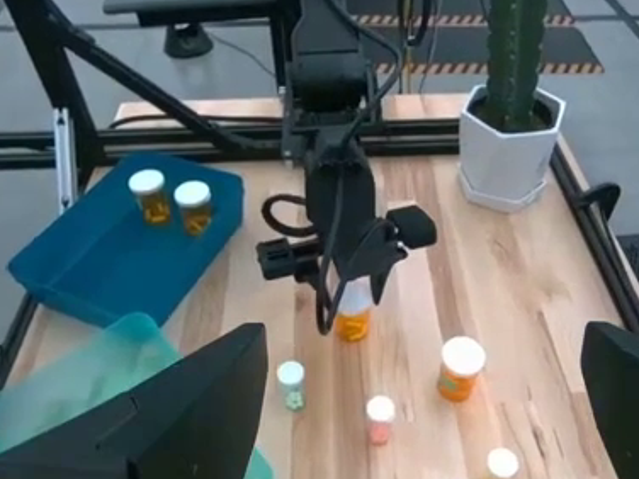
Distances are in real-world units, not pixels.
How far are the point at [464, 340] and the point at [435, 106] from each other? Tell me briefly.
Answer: I'd say 22.0 inches.
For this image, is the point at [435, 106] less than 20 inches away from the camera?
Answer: nope
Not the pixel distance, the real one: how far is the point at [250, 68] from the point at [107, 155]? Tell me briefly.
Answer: Somewhere around 76.6 inches.
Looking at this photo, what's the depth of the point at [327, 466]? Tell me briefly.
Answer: Roughly 21.9 inches from the viewpoint.
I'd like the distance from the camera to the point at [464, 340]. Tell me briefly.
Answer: Roughly 22.6 inches from the viewpoint.
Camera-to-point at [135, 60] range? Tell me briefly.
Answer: Looks like 110.4 inches.
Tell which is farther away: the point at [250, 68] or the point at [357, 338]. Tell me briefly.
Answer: I think the point at [250, 68].
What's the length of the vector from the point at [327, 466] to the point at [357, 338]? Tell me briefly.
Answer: About 6.1 inches apart.
